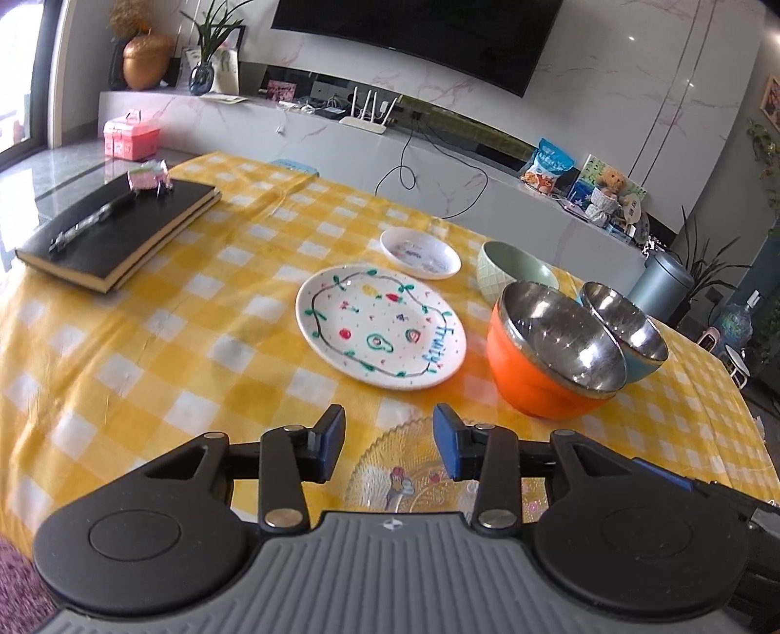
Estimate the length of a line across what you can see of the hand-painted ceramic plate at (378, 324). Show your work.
Physical size ≈ 15.3 cm
Opposite edges: (296, 296), (464, 357)
Apparent size = sqrt((464 - 296)^2 + (357 - 296)^2) = 179 px
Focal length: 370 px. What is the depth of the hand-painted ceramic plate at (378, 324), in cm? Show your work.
Distance = focal length * physical size / apparent size = 370 * 15.3 / 179 = 31.6 cm
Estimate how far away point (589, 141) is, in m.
1.482
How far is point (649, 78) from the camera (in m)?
1.180
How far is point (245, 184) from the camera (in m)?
0.471
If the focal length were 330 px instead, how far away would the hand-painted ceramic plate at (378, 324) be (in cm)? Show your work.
Distance = focal length * physical size / apparent size = 330 * 15.3 / 179 = 28.2 cm
